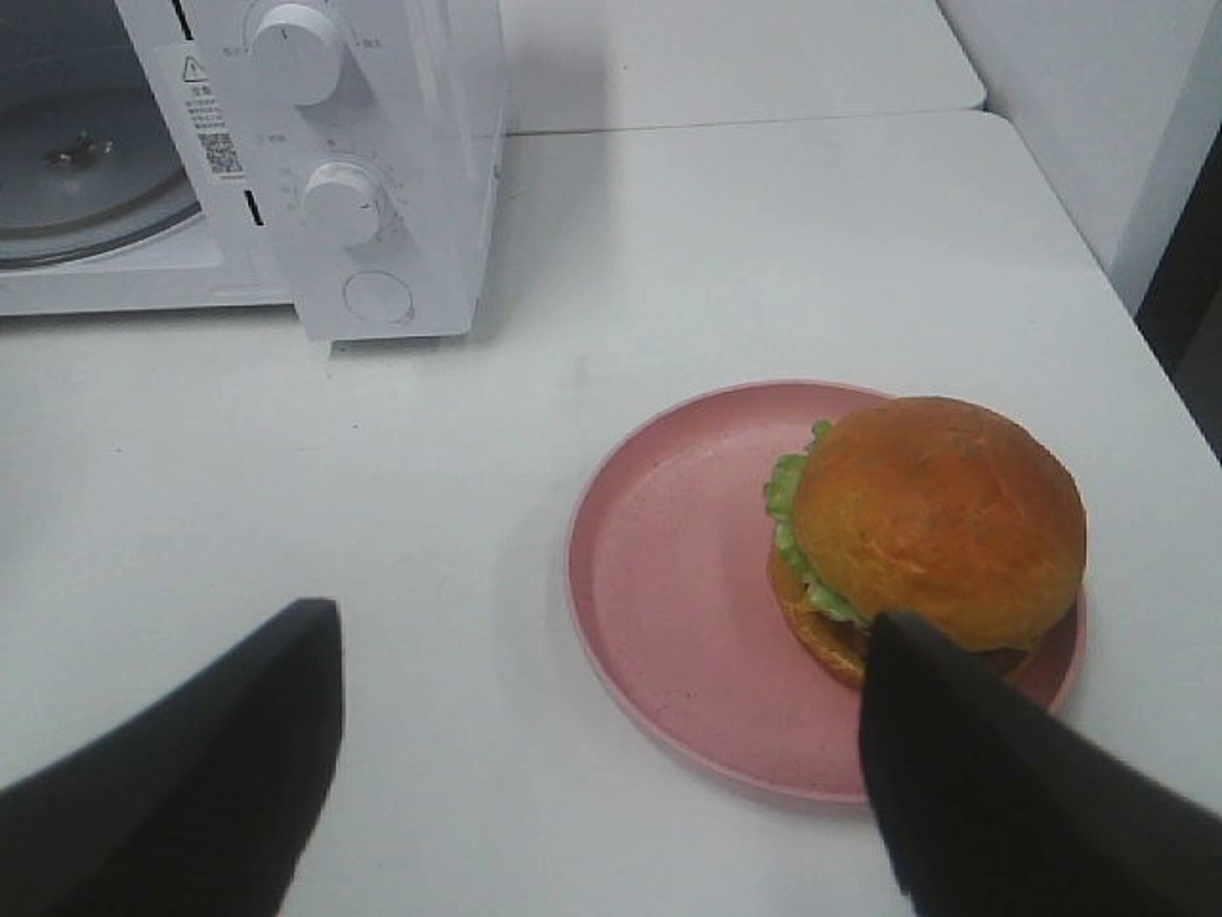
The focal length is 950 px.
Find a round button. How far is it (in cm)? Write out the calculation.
Location: (346, 205)
Opposite edges: (319, 229), (371, 177)
Size in the image = √((371 − 319)² + (229 − 177)²) = 74 px
Physical size ≈ 3.5 cm
Distance from the camera = focal length × physical size / size in the image = 950 × 3.5 / 74 = 44.9 cm
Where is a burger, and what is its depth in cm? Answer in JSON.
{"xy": [927, 507], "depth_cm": 32.6}
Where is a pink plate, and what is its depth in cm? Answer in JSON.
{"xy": [690, 640], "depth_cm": 39.6}
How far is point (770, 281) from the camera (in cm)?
55.2
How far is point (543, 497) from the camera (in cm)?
45.6
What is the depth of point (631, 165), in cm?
64.2
